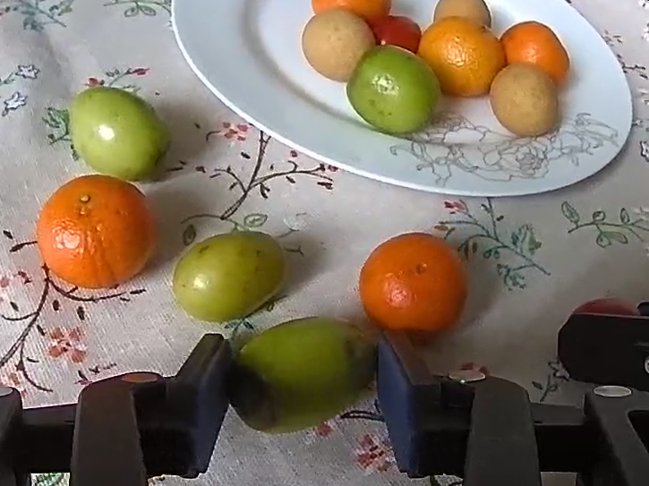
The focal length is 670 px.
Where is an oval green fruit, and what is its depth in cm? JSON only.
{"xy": [229, 274], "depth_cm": 16.9}
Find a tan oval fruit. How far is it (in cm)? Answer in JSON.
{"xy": [334, 36], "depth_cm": 24.3}
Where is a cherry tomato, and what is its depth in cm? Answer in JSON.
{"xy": [388, 28], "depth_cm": 26.5}
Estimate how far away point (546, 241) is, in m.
0.221
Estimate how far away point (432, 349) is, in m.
0.183
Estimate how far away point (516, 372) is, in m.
0.180
